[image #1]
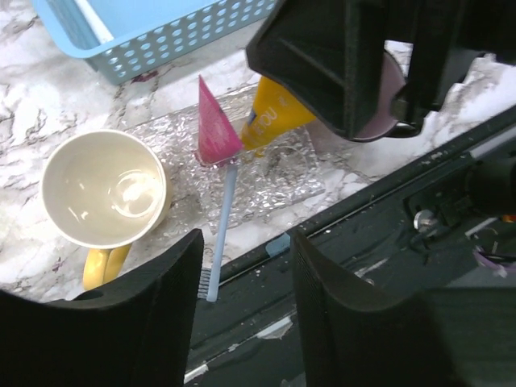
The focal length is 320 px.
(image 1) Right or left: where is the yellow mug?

left

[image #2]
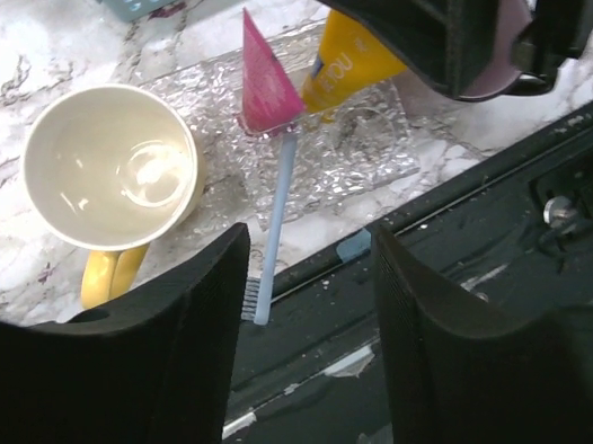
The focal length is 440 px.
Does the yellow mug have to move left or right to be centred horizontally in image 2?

right

